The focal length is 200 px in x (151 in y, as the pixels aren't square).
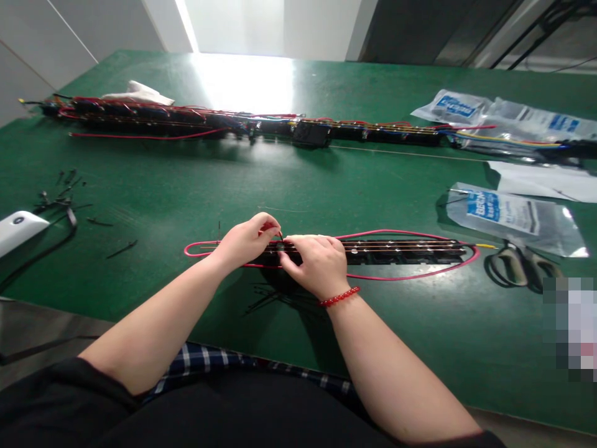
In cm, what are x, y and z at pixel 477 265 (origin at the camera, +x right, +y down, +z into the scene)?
(31.1, 9.8, 39.7)

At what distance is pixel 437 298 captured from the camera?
35.7 centimetres

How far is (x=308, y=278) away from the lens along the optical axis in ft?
0.963

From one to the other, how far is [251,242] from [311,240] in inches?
3.69

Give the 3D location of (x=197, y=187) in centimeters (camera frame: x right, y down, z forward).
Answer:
(-24.1, -11.7, 44.7)

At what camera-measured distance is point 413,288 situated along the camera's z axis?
36.3 cm

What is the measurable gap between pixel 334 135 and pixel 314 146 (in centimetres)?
6.3

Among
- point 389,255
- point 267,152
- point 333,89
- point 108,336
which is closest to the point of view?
point 108,336

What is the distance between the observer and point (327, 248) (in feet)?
1.035

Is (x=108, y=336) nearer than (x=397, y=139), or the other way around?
(x=108, y=336)

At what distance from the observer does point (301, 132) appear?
51.4 cm

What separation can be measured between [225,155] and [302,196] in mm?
266

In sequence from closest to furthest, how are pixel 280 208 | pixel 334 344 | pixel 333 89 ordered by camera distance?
pixel 334 344 → pixel 280 208 → pixel 333 89

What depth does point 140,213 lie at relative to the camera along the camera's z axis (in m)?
0.399

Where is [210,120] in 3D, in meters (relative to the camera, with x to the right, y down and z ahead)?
(-0.235, -0.363, 0.497)

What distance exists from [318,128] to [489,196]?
0.411 meters

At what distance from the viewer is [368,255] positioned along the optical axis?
1.209 ft

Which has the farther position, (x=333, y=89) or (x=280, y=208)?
(x=333, y=89)

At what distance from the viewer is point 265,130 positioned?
0.568m

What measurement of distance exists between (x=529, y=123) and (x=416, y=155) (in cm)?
33.4

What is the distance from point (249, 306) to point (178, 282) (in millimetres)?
133

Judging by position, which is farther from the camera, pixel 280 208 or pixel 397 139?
pixel 397 139

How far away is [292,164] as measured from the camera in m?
0.502
